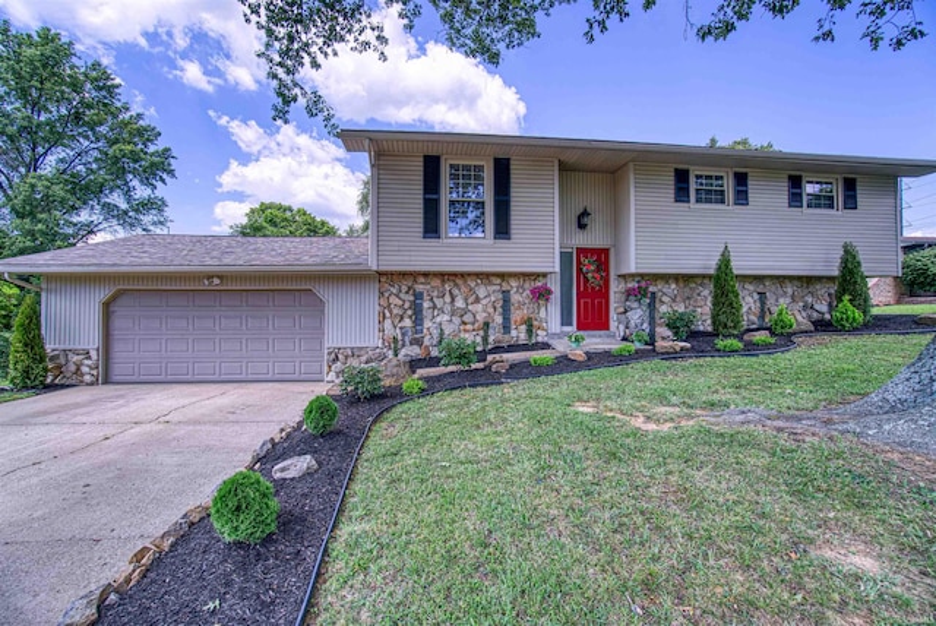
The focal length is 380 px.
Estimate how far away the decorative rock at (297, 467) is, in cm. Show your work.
Endpoints: (272, 477), (315, 459)
Physical span: about 38.7 cm
Span in the image = sqrt((315 - 272)^2 + (477 - 459)^2) = 47 px
Depth = focal length * physical span / span in the image = 380 * 38.7 / 47 = 312.9 cm
